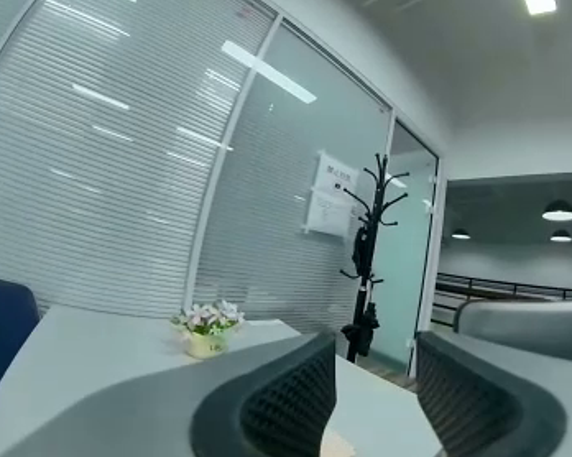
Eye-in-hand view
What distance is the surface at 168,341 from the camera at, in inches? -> Approx. 33.2 in.
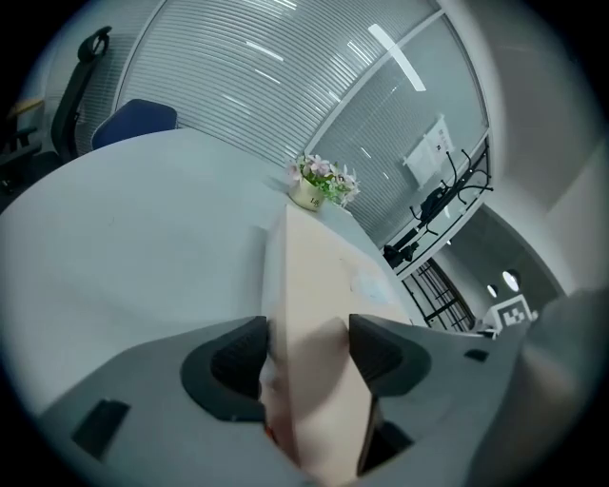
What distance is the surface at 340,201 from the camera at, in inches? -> Approx. 15.6 in.
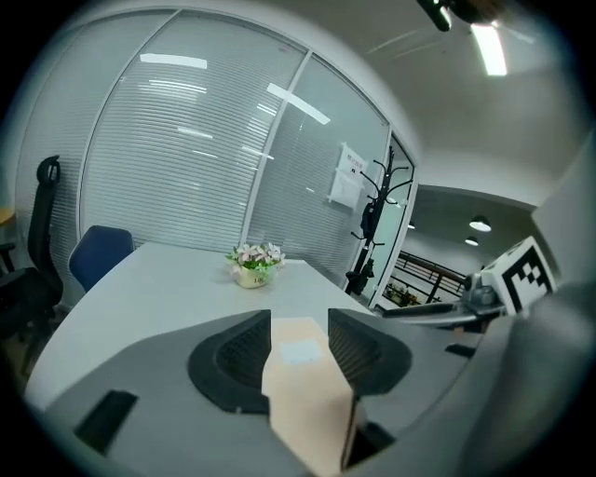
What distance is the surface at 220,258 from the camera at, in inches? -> Approx. 26.2 in.
